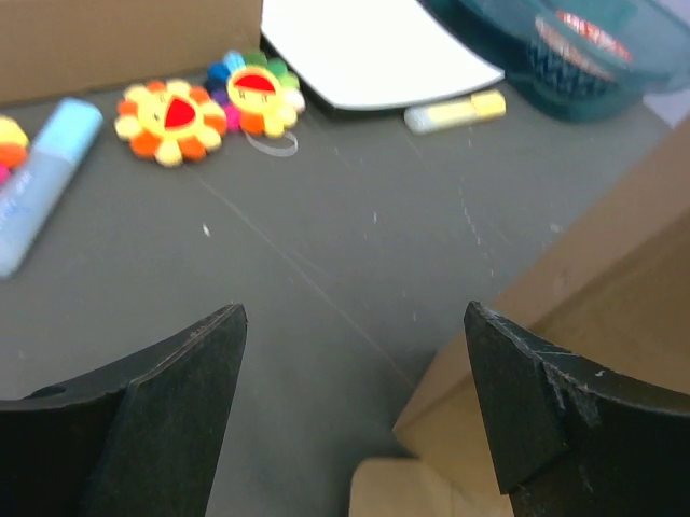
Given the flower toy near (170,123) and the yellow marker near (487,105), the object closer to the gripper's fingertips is the flower toy.
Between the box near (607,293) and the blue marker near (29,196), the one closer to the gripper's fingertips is the box.
